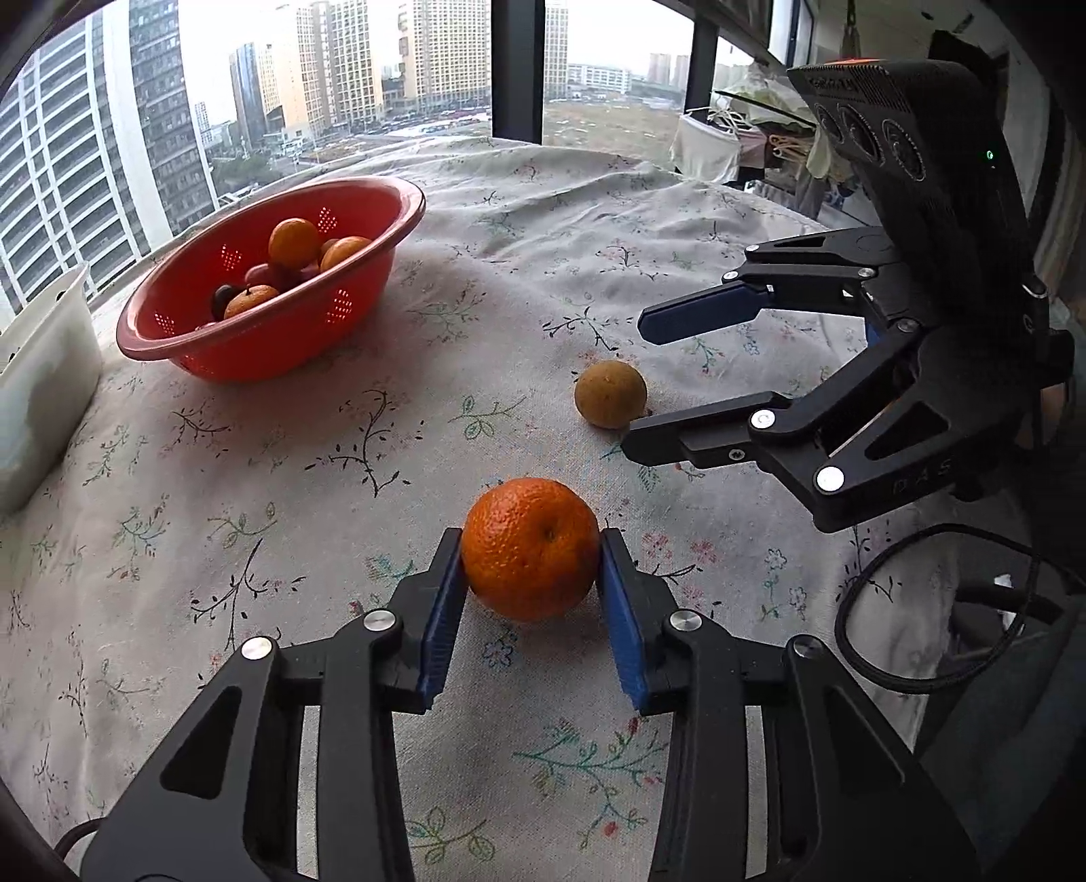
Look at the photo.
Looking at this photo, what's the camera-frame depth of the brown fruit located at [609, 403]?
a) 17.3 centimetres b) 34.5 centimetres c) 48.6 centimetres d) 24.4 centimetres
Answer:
a
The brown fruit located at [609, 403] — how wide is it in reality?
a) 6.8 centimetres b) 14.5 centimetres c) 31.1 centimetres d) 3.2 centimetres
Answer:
d
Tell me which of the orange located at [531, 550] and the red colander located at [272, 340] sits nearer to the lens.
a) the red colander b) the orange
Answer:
b
